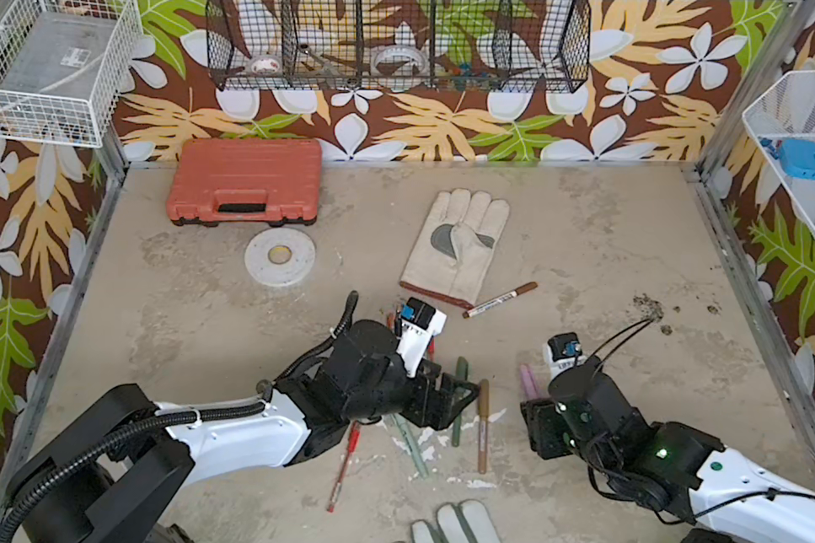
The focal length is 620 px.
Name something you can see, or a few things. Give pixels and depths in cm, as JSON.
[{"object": "red plastic tool case", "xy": [217, 180], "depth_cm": 116.0}, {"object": "blue object in basket", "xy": [801, 158], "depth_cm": 87.2}]
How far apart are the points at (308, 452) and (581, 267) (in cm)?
62.8
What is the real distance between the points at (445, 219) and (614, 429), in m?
0.56
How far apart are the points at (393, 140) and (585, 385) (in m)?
0.70
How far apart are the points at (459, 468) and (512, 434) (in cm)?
9.2
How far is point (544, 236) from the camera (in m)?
1.12
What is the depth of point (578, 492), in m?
0.84
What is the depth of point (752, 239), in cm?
113.3
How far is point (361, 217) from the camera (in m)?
1.15
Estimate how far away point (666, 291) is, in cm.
104.8
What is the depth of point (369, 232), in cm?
112.2
